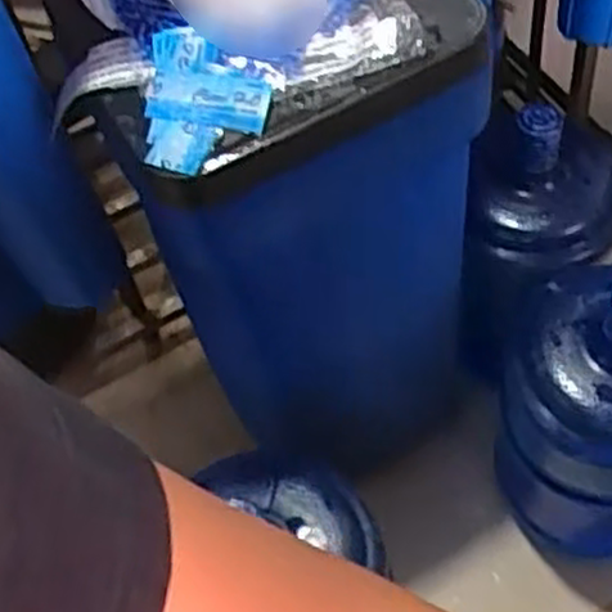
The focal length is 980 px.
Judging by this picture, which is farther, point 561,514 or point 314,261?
point 561,514

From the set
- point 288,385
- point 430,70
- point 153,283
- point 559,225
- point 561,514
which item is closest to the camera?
point 430,70

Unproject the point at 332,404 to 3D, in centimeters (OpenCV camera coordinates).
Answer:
(2.9, 10.6, 108.5)

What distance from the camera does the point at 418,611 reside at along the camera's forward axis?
0.355m

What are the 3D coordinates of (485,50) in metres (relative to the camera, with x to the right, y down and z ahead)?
(0.156, -0.221, 0.828)

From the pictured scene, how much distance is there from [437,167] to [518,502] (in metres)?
0.587

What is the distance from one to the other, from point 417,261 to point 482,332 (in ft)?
0.905

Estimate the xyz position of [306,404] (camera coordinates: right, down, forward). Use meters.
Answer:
(0.001, 0.104, 1.066)

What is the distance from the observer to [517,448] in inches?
48.44

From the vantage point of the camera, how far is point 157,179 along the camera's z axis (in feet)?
2.601

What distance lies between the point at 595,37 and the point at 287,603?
3.667 ft

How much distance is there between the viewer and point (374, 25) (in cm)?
81.4

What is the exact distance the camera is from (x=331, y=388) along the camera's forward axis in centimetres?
106.9

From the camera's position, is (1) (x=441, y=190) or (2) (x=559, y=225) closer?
(1) (x=441, y=190)

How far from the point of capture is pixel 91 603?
0.258 m

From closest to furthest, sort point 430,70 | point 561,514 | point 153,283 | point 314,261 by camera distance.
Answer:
point 430,70, point 314,261, point 561,514, point 153,283

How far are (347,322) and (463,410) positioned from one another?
16.36 inches

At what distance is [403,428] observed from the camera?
1207 millimetres

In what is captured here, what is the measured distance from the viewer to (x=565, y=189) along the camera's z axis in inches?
47.68

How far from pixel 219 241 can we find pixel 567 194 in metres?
0.547

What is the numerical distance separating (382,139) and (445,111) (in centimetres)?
7.8

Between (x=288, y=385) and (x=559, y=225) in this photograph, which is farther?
(x=559, y=225)

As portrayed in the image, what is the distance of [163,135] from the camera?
783mm
